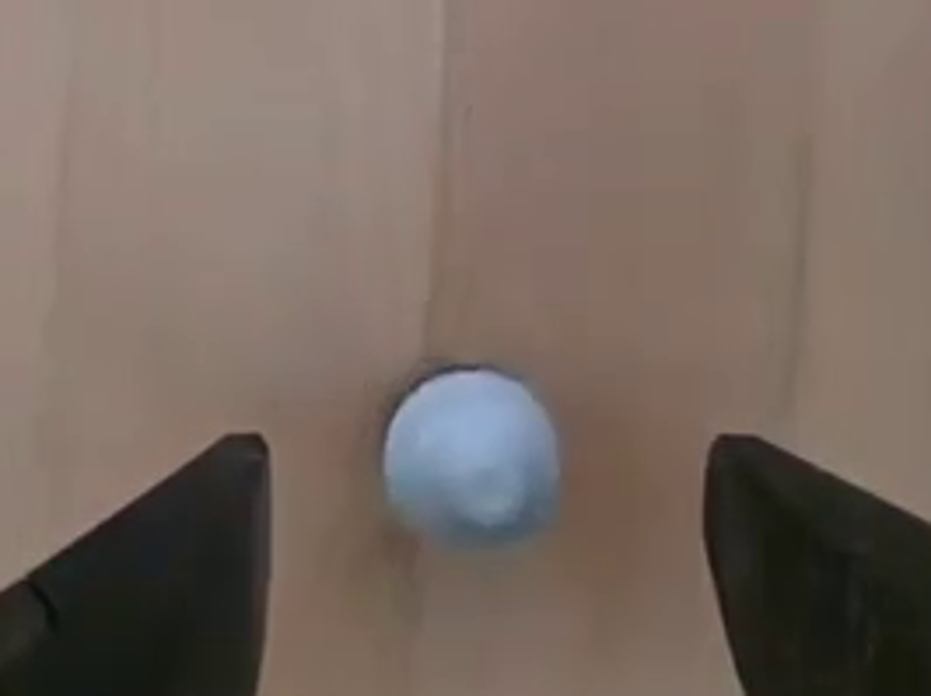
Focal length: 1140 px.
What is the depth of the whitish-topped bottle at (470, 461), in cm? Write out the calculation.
True size ≈ 1.9 cm
Opposite edges: (470, 365), (470, 547)
Size in pixels = 547 - 365 = 182 px
Distance = focal length × true size / size in pixels = 1140 × 1.9 / 182 = 11.9 cm
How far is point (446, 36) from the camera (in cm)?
14.3
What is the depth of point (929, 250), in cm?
14.3
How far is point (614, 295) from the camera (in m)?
0.143
